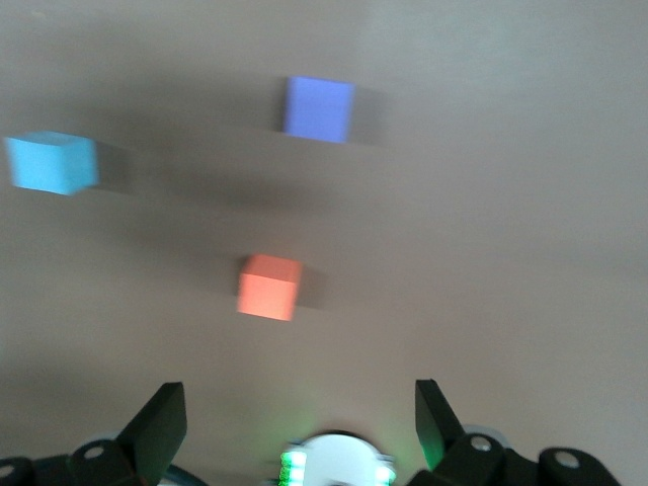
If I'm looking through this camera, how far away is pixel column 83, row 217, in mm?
555 mm.

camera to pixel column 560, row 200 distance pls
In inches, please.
19 in.

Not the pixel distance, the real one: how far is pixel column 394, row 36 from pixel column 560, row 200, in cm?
28 cm.

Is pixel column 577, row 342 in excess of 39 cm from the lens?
Yes.

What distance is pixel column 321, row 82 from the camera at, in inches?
16 in.

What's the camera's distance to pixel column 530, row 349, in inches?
23 in.

